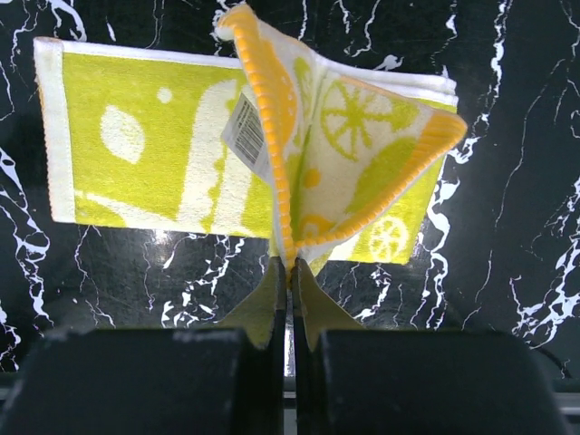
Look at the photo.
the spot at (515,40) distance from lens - 244 mm
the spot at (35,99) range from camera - 237 mm
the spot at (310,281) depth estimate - 116 mm
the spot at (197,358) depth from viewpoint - 33 mm
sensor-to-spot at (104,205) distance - 261 mm
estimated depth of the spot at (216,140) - 248 mm
